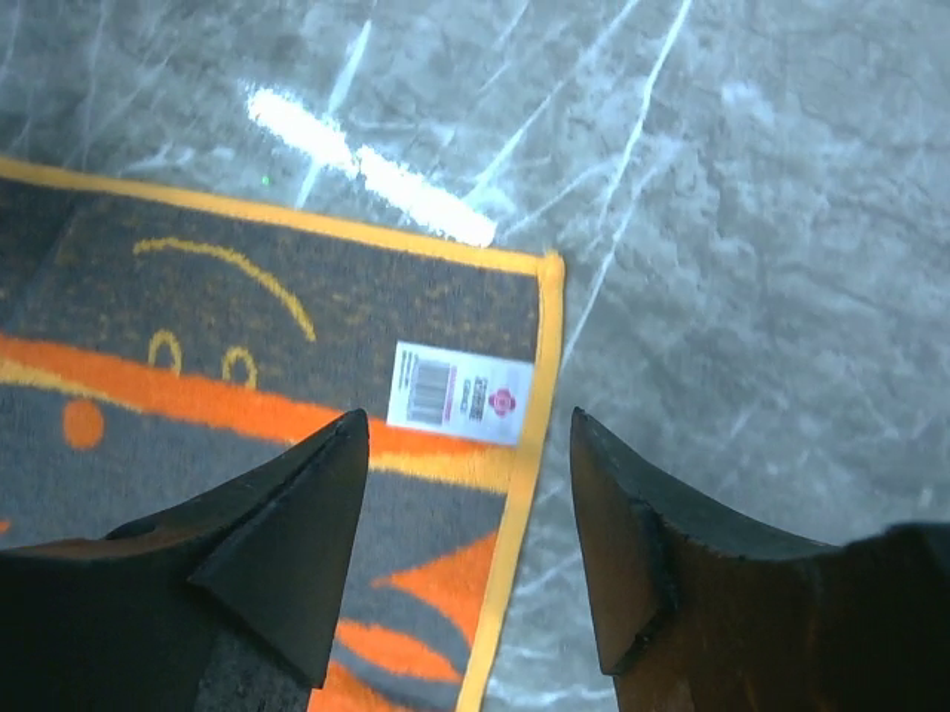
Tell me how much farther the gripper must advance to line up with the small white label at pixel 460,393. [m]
About 0.04 m along the axis.
